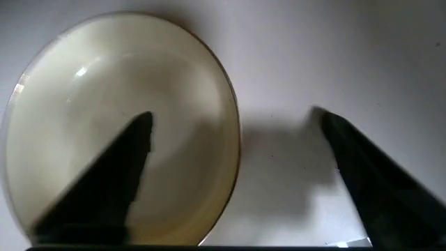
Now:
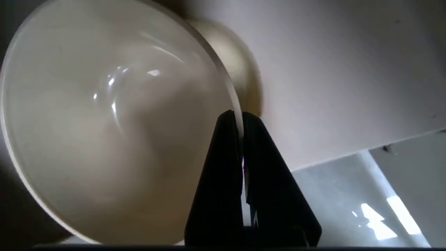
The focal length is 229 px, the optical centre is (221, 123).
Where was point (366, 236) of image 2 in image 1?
out of view
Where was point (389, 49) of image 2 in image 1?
[423, 82]
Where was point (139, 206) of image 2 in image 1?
out of view
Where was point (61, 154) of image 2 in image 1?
out of view
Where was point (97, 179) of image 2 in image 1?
out of view
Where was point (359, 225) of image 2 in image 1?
out of view
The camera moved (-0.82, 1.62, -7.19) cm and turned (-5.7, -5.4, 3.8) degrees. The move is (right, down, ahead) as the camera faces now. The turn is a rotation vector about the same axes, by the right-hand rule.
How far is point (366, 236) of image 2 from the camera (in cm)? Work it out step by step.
Match in image 1: out of view, so can't triangulate
Depth ≈ 53.9 cm
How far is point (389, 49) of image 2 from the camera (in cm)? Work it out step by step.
Match in image 1: (423, 82)
Lens distortion: small
With the camera's turn undone = (423, 82) rotated by (5.7, 5.4, -3.8) degrees = (467, 37)
Disparity in x = 467 − 389 = 78 px
Pixels from centre = 467 − 221 = 246 px
Depth = (focal length × move right − pixels from centre × move ahead) ÷ disparity = (229 × (-0.82) − 246 × (-7.19)) ÷ 78 = (-187.78 − (-1768.74)) ÷ 78 = 1580.96 ÷ 78 = 20.3 cm
